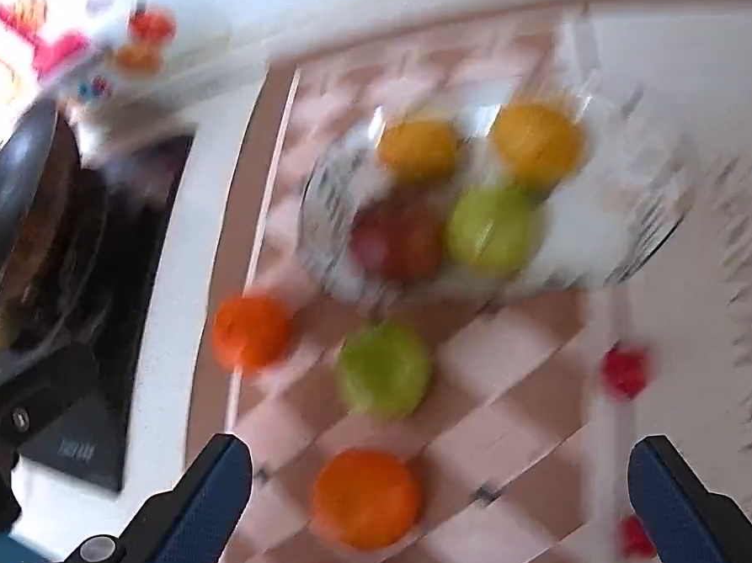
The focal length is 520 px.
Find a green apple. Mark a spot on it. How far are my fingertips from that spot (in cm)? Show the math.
Where the fingertips would meet: pixel (442, 441), depth ~ 12.9 cm
Green apple: pixel (382, 363), depth ~ 30.3 cm
Forward = object depth - fingertip depth = 30.3 - 12.9 = 17.4 cm
Right of the fingertips ~ -3.3 cm
Down from the fingertips ~ 0.2 cm
Total distance = sqrt(forward**2 + right**2 + down**2) = sqrt(17.4**2 + (-3.3)**2 + 0.2**2) = 17.7 cm
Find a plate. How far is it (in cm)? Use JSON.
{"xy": [607, 218], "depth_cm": 32.7}
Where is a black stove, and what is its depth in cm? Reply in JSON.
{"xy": [93, 301], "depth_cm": 46.6}
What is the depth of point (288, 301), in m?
0.400
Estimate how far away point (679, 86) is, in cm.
35.1
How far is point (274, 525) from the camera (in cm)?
34.0
